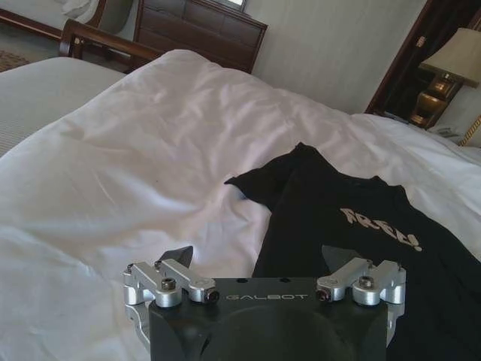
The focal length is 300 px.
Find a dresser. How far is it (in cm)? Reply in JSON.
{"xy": [211, 29], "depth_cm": 267.5}
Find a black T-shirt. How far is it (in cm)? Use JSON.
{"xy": [319, 206], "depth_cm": 52.4}
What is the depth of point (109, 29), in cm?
262.9
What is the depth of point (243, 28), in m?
2.69
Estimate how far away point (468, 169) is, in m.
1.03
